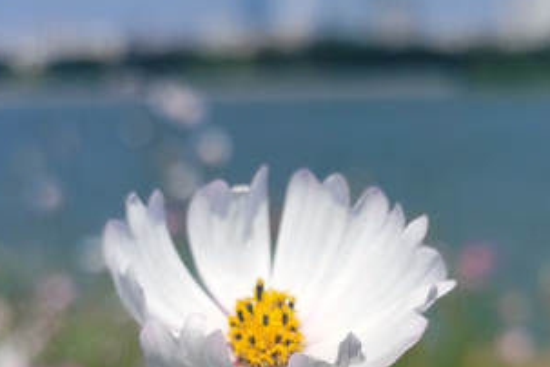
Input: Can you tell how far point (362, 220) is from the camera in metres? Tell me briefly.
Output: 0.318 m or so.
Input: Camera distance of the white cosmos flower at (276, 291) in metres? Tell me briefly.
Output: About 0.333 m from the camera.
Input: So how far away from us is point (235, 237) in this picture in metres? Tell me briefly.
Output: Approximately 0.332 m.
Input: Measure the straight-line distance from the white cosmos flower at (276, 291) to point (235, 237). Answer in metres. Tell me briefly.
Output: Best guess: 0.015 m.
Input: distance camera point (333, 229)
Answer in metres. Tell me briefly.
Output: 0.324 m or so.
